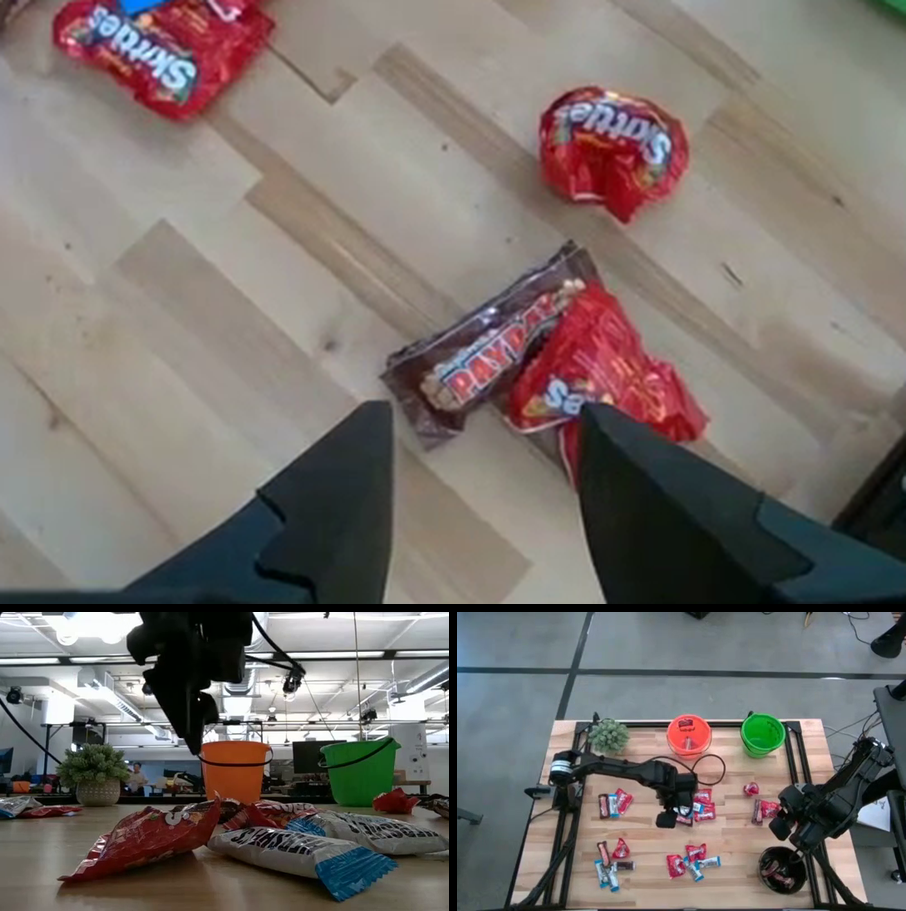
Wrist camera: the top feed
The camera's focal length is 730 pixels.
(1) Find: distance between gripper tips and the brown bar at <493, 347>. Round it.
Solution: About 18 cm from the brown bar at <493, 347>.
